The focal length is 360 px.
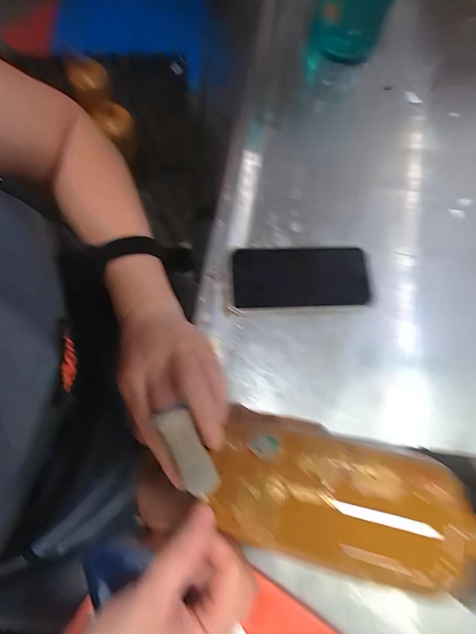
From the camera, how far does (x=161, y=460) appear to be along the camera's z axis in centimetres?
24.3

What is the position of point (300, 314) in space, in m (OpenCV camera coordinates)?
(0.066, -0.003, 0.374)

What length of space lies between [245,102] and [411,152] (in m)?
0.618

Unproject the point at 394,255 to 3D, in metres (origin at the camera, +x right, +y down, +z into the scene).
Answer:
(0.177, -0.069, 0.404)

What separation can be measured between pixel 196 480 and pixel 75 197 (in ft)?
0.968

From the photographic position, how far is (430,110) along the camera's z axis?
0.475 meters

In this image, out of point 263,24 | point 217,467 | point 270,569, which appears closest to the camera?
point 217,467

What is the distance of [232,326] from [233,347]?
2.2 cm

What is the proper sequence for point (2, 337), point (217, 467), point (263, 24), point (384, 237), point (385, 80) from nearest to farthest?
point (2, 337), point (217, 467), point (384, 237), point (385, 80), point (263, 24)

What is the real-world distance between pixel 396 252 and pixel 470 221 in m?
0.118

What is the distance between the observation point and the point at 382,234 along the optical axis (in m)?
0.411

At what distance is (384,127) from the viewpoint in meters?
0.482

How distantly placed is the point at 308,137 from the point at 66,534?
601mm

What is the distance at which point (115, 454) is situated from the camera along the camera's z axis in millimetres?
342

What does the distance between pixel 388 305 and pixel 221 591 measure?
30.0 cm

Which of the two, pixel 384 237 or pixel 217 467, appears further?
pixel 384 237

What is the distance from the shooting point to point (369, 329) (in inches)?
14.69

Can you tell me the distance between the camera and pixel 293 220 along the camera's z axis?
16.27 inches

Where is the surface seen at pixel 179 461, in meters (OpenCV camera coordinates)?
(-0.038, 0.095, 0.234)

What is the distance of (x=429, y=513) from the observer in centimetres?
22.1

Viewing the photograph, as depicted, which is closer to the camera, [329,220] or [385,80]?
[329,220]

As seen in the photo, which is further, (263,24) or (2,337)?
(263,24)

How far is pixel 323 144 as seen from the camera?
0.560 meters
